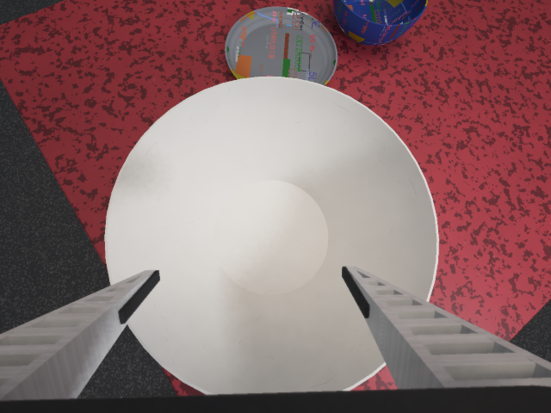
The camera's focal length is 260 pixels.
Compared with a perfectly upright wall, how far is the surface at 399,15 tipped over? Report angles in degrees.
37

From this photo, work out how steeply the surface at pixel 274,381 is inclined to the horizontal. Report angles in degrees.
64

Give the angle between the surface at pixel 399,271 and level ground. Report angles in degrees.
62

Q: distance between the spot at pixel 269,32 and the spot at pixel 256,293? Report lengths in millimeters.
313

